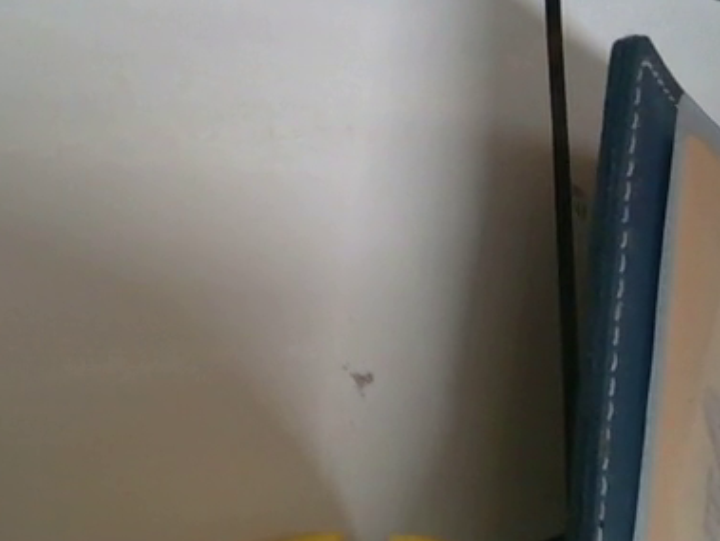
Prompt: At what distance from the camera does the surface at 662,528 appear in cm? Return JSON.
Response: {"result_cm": 9.9}

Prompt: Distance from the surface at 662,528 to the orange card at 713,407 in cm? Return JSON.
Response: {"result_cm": 2.3}

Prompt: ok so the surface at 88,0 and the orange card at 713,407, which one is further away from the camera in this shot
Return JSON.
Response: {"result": "orange card at 713,407"}

